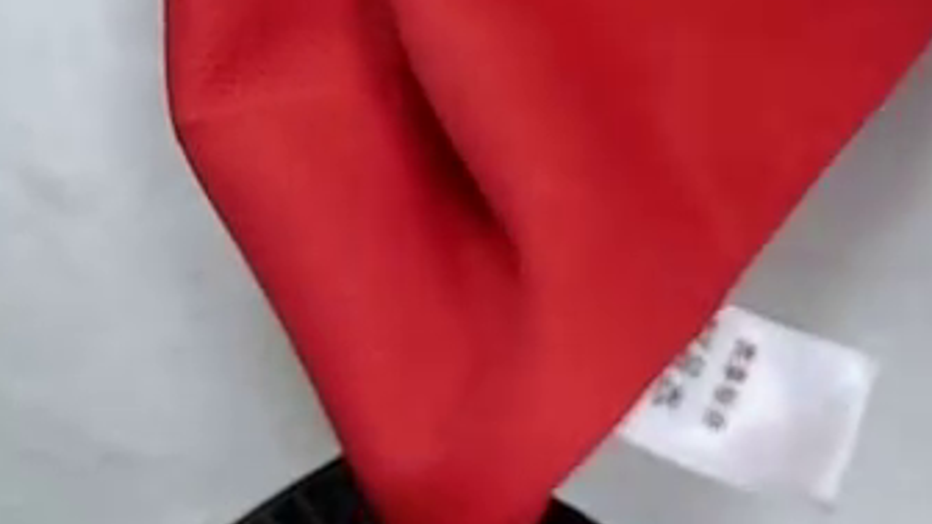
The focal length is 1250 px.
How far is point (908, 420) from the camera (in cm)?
14.9
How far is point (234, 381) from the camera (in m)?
0.174
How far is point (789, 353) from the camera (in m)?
0.147
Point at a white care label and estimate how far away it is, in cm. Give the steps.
Position in the image: (753, 406)
Endpoints: (719, 483), (777, 321)
Apparent size = √((777 − 719)² + (483 − 321)²) = 172 px
Actual size ≈ 2.1 cm
Depth = focal length × actual size ÷ apparent size = 1250 × 2.1 ÷ 172 = 15.3 cm
